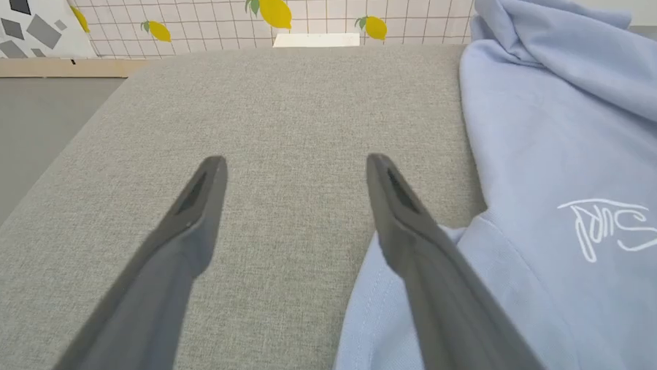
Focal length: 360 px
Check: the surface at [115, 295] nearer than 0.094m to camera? Yep
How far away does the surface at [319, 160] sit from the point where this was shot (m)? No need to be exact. 0.28
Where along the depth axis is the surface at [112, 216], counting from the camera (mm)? 254
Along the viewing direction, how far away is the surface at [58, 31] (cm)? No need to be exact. 89
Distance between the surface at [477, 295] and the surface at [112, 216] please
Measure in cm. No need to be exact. 26
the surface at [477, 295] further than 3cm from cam Yep
